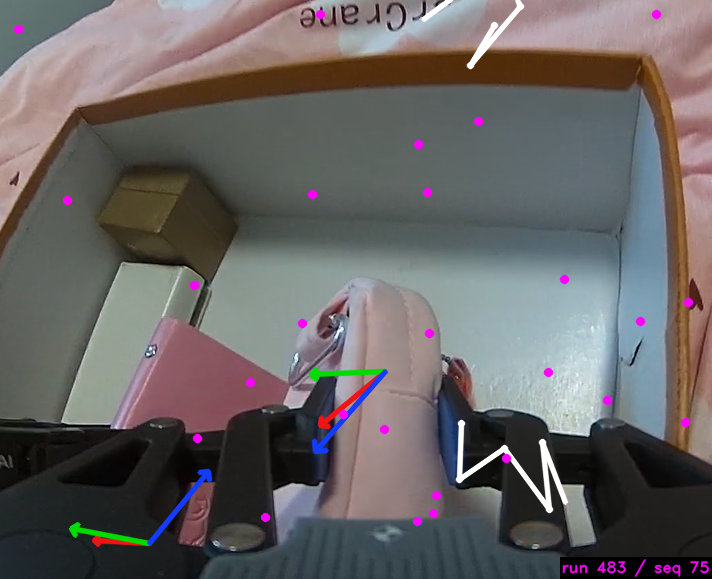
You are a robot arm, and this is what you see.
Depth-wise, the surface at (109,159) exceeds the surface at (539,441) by 20.5cm.
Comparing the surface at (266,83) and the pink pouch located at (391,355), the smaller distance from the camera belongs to the pink pouch located at (391,355).
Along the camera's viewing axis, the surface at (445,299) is 25.6cm out.
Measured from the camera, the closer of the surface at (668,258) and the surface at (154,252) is the surface at (668,258).
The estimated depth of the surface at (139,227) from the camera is 27.0cm.
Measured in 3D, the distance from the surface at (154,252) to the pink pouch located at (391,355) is 20.5cm.
